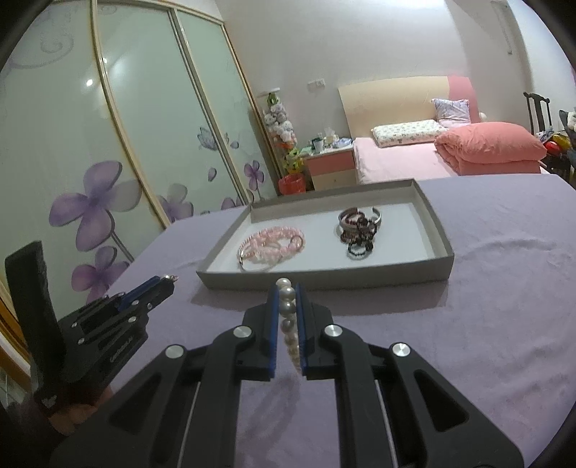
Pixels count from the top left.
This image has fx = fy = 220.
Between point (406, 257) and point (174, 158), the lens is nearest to point (406, 257).
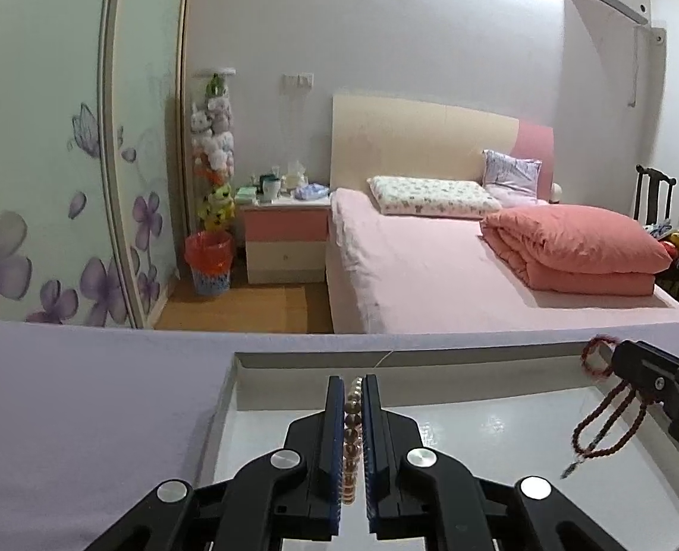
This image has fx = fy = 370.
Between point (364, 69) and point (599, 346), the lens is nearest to point (599, 346).
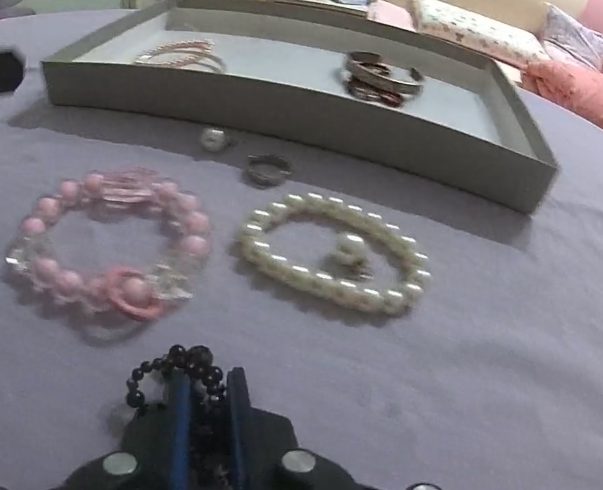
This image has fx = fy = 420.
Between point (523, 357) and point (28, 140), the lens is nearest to point (523, 357).
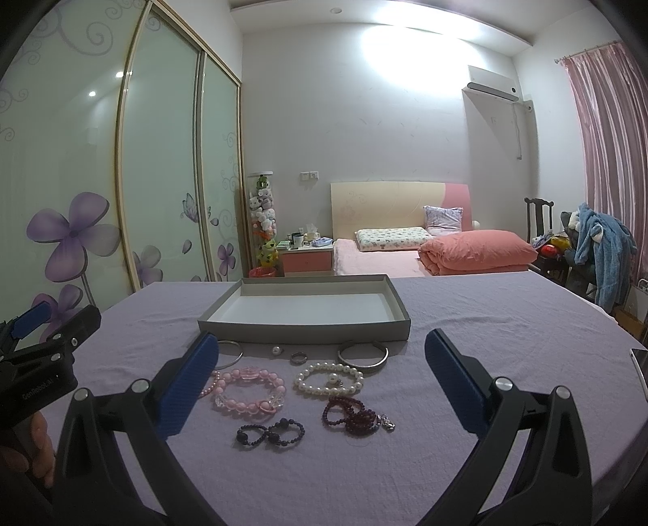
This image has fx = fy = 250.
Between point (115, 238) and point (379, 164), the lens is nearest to point (115, 238).
